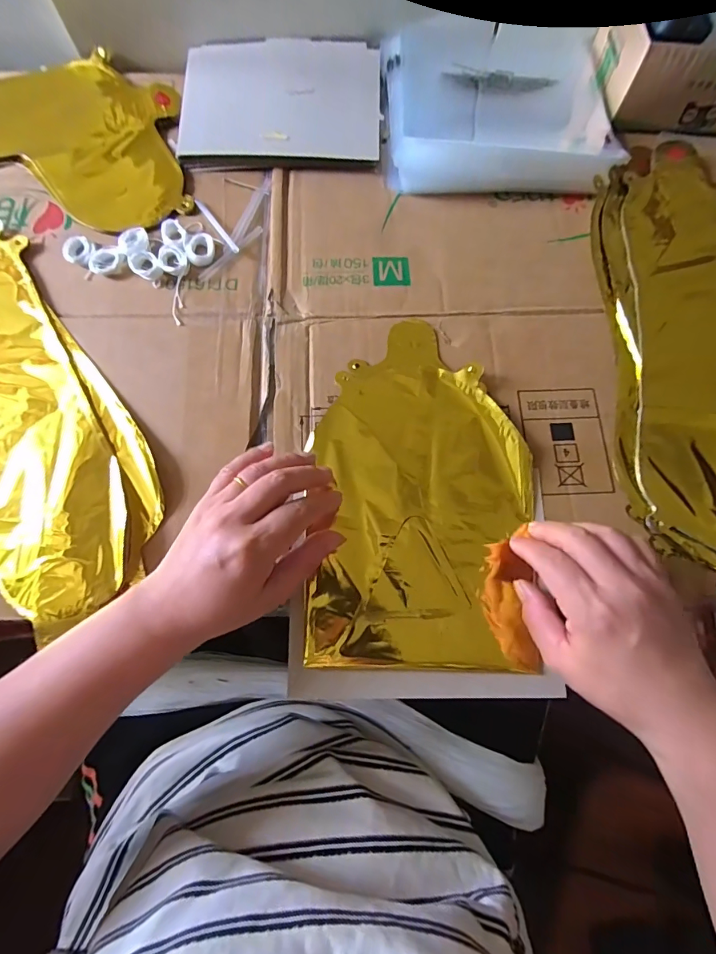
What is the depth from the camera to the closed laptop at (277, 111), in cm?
45.3
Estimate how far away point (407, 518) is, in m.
0.32
